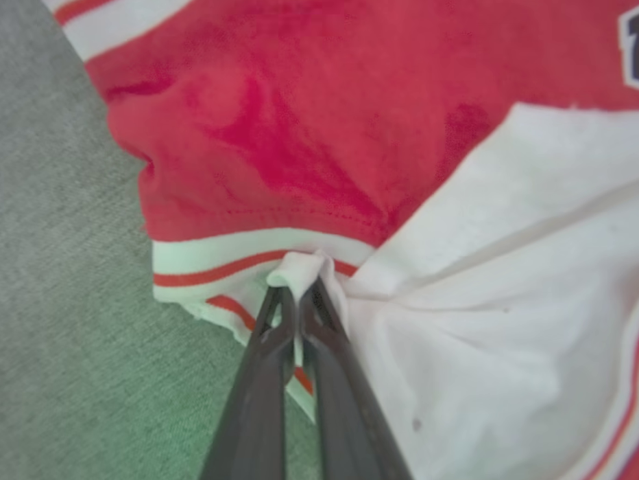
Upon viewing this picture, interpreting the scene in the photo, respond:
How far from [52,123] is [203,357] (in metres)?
0.09

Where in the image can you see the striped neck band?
[246,250]

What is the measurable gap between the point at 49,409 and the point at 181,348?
0.162 feet

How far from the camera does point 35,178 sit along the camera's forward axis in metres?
0.10

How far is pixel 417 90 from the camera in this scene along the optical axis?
100 millimetres

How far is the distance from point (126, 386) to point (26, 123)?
3.67 inches

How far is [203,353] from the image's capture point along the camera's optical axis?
0.10 meters

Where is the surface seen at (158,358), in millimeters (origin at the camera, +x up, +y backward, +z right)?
(-37, -103, -50)

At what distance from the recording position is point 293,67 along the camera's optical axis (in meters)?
0.10

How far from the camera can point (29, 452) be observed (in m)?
0.10

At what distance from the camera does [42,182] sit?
103 millimetres

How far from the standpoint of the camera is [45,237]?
10.3 cm

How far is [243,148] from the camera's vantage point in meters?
0.10

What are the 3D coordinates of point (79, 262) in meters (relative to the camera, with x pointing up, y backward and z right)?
(-0.007, -0.103, -0.077)

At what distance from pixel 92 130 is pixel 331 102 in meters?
0.08
